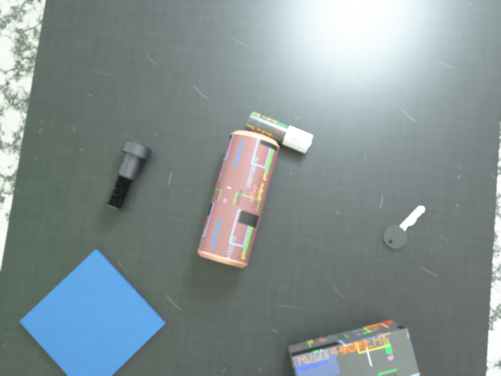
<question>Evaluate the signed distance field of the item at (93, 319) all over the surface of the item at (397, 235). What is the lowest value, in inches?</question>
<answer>10 inches</answer>
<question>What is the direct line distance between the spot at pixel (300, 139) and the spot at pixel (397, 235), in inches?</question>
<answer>6 inches</answer>
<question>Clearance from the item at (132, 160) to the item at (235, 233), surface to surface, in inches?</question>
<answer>3 inches</answer>
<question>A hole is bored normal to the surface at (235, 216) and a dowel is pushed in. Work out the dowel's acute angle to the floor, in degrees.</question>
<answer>85°</answer>
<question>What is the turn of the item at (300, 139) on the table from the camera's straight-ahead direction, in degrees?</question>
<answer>67°</answer>
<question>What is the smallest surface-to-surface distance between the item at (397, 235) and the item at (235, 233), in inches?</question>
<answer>5 inches</answer>
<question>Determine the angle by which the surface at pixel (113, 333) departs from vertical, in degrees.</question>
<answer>90°</answer>
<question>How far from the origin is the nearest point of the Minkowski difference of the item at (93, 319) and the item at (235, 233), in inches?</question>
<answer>3 inches</answer>
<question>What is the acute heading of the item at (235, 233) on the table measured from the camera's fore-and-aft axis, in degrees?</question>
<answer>16°</answer>
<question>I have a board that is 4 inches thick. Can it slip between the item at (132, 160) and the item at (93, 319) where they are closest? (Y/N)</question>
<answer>N</answer>
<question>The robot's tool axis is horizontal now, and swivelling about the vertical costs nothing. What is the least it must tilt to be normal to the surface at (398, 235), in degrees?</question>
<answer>90°</answer>
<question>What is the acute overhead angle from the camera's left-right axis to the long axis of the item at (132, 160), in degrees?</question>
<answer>70°</answer>
